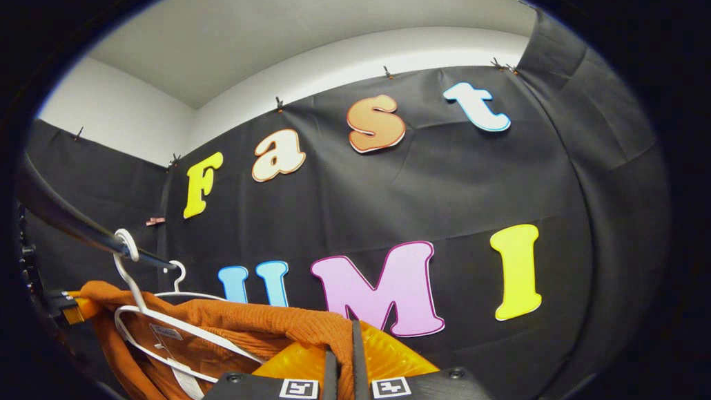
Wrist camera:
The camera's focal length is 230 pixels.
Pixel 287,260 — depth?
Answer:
24.8 in
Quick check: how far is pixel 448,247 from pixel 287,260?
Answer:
18.5 in
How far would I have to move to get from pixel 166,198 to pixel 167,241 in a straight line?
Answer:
11.5 in
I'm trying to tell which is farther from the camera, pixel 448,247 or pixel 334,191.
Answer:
Pixel 334,191
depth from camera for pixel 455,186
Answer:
22.6 in
